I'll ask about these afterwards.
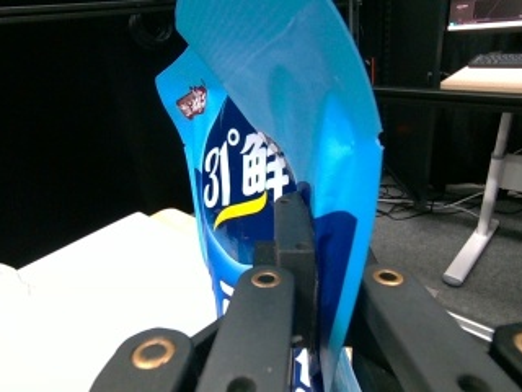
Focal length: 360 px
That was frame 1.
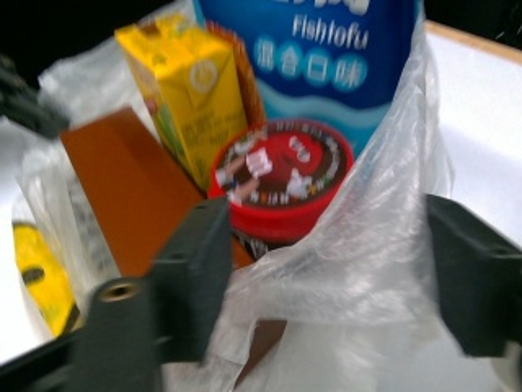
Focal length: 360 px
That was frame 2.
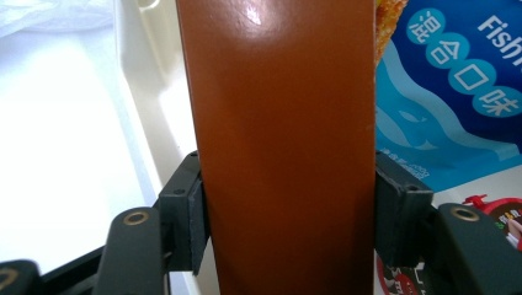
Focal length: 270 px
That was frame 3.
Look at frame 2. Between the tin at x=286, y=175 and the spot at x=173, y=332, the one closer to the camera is the spot at x=173, y=332.
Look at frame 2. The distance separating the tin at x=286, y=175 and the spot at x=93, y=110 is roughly 0.6 ft.
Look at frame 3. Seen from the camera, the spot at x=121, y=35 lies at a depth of 0.5 ft.
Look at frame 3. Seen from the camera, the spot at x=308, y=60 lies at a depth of 0.2 ft.
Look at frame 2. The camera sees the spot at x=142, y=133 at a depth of 0.7 ft.
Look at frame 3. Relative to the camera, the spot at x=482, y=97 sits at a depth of 0.4 ft.
